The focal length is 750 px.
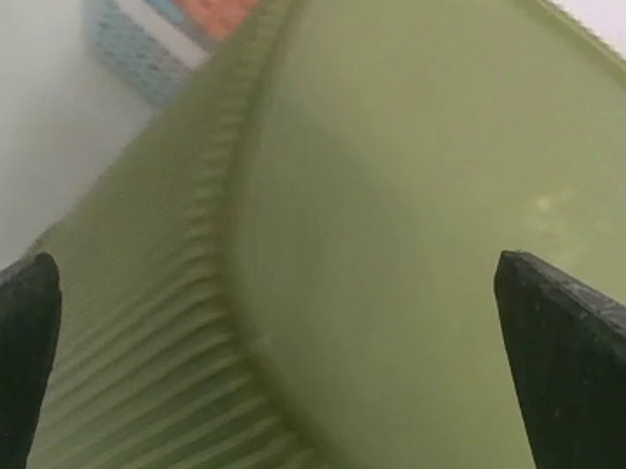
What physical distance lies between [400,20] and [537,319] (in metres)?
0.12

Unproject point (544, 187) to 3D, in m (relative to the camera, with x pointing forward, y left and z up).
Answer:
(0.224, -0.069, 0.014)

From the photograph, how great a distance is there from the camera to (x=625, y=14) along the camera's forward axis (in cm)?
67.8

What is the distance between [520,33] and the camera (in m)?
0.24

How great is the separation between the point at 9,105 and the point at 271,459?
39.3 cm

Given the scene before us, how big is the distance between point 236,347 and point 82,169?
0.37 m

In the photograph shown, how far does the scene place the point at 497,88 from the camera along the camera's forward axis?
0.749 ft

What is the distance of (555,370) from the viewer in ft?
0.40

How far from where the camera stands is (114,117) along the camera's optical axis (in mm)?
504

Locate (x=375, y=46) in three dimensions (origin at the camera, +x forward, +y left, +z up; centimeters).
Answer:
(20.3, -1.7, 5.2)

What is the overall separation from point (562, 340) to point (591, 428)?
0.049 feet

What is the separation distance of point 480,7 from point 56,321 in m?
0.17

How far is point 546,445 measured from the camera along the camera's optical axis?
12.6 cm

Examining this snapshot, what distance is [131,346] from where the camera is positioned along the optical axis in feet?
0.51

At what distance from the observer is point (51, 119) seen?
47.9 centimetres

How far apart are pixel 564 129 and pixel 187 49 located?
26.4 cm

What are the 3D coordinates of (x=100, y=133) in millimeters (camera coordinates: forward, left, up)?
(494, 143, 68)

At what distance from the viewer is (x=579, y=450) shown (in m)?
0.11
